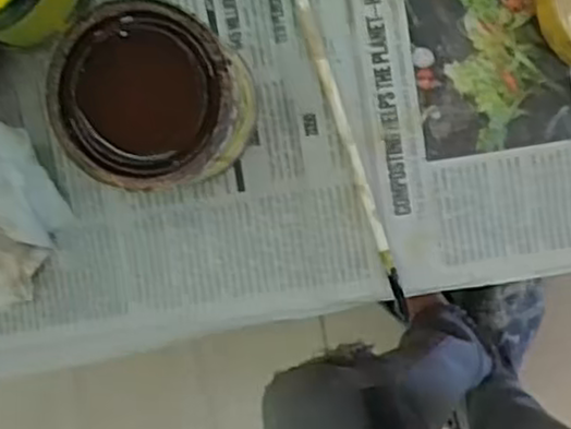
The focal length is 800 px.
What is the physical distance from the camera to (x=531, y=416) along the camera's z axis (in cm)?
95.2

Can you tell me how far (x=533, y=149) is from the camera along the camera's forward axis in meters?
0.370

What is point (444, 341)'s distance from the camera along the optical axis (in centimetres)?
92.7

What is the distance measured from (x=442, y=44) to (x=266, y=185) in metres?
0.105

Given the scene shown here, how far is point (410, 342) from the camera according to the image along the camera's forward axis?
1036 millimetres

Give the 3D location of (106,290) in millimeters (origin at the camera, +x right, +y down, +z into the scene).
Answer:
(-86, 37, 391)

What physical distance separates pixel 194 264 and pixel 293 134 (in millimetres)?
78

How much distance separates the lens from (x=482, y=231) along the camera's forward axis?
37.4 cm

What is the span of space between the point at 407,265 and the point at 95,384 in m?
0.882

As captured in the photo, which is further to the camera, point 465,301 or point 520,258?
point 465,301

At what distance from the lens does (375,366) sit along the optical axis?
30.20 inches

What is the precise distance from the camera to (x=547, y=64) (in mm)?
368

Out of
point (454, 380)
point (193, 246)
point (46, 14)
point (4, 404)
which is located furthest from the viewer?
point (4, 404)

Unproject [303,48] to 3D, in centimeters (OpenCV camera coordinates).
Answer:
(0.9, -7.6, 37.2)

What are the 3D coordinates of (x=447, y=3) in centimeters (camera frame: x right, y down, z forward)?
(7.4, -9.6, 36.8)

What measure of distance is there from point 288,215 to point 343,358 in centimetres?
42.4

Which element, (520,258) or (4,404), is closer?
(520,258)

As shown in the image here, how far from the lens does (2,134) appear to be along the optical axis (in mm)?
350

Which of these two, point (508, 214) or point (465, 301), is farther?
point (465, 301)

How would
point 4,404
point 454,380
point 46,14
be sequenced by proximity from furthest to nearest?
point 4,404
point 454,380
point 46,14

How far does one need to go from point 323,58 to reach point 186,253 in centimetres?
11.2

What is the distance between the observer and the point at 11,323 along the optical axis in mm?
395

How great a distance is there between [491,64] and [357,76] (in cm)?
6.2
